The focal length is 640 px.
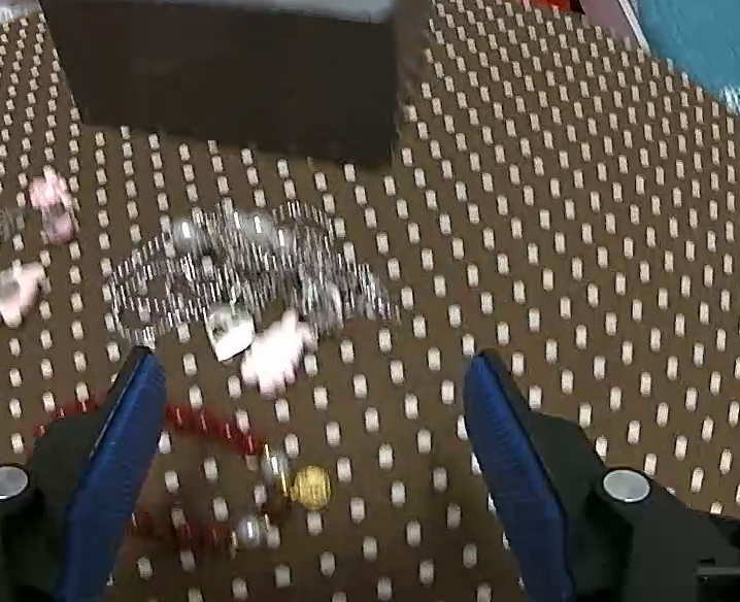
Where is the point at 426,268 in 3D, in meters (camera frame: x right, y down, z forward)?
(0.019, -0.011, 0.212)

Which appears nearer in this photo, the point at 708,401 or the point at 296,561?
the point at 296,561

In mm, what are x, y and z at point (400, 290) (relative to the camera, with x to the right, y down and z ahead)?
(10, -3, 207)

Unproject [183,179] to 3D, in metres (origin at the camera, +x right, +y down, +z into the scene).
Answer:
(-0.071, -0.046, 0.235)

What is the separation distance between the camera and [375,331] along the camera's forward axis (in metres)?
0.20

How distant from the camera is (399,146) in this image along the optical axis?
9.60 inches

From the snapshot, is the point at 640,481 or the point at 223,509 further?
the point at 223,509

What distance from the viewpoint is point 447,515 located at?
0.542 feet

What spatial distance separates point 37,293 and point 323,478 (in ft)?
0.39

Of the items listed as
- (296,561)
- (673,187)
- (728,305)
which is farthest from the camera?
(673,187)

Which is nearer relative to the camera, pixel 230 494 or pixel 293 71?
pixel 230 494

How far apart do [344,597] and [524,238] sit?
13.2 cm

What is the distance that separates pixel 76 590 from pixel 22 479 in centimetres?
1.7

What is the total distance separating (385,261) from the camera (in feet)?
0.70

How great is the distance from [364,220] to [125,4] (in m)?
0.12

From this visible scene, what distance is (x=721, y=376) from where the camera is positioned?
18.6 centimetres

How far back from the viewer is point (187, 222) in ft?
0.69

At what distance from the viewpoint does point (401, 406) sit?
18.4 centimetres

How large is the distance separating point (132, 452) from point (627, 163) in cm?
21.5

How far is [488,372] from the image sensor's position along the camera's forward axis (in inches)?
4.46

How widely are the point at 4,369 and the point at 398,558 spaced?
13.6cm

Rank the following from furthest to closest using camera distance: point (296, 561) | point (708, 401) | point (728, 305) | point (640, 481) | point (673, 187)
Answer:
point (673, 187)
point (728, 305)
point (708, 401)
point (296, 561)
point (640, 481)

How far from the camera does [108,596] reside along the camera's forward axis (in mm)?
148
